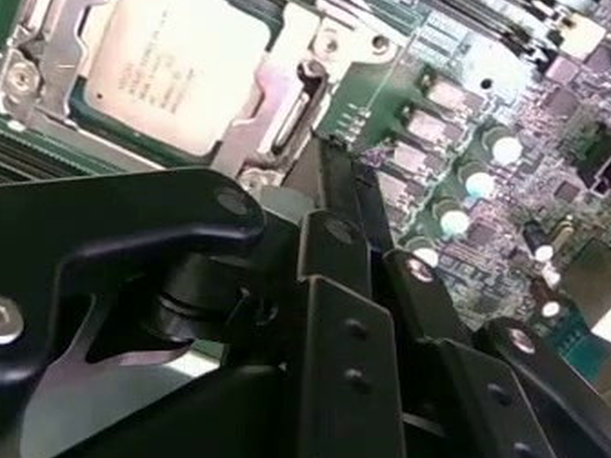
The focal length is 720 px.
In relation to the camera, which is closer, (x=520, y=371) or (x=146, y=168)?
(x=520, y=371)

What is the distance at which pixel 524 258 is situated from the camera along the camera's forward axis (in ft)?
0.747

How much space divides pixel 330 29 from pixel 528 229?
87 mm

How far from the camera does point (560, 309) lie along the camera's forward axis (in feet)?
0.784

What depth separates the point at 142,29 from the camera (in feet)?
0.599

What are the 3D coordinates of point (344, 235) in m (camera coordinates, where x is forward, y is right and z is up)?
(0.121, 0.006, -0.001)

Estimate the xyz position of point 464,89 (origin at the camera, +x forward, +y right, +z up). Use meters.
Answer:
(0.194, 0.042, 0.037)

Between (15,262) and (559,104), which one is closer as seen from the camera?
(15,262)

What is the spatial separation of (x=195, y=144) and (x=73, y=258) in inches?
4.64

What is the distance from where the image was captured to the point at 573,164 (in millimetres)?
213

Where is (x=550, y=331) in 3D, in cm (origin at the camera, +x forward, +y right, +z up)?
(24.4, 8.2, -3.4)

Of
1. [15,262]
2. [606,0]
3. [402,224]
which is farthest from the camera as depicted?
[402,224]

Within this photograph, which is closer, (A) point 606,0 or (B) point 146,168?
(A) point 606,0

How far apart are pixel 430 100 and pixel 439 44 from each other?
0.050ft

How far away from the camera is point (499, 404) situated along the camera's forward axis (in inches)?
3.67

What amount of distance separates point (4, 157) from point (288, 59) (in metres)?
0.088

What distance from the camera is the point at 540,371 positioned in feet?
0.367

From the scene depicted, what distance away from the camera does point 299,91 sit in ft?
0.632

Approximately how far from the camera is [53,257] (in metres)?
0.082

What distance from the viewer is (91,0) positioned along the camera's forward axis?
17.9cm

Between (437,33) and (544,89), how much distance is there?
0.035 meters

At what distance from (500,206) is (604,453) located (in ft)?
0.413

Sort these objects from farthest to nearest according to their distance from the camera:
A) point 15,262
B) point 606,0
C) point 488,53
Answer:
point 488,53
point 606,0
point 15,262
